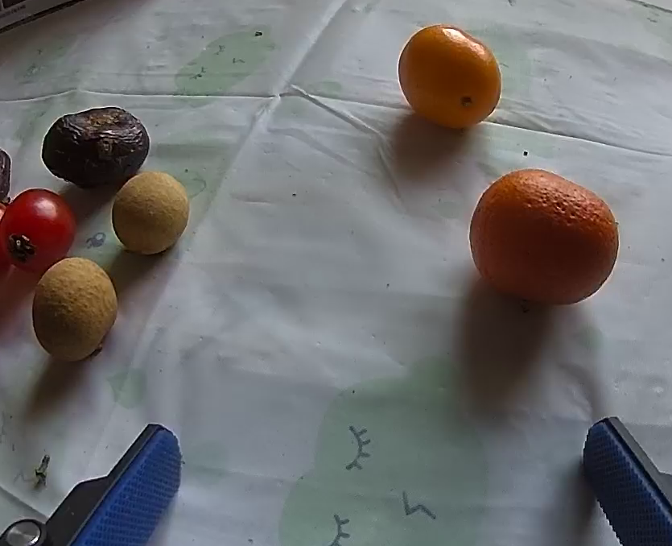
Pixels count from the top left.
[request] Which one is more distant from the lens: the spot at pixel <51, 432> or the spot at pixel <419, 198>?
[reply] The spot at pixel <419, 198>.
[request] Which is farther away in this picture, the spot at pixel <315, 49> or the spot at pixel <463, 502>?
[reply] The spot at pixel <315, 49>.
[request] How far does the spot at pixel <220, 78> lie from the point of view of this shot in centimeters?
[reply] 21.4 cm.
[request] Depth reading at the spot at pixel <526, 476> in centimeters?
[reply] 10.2 cm.
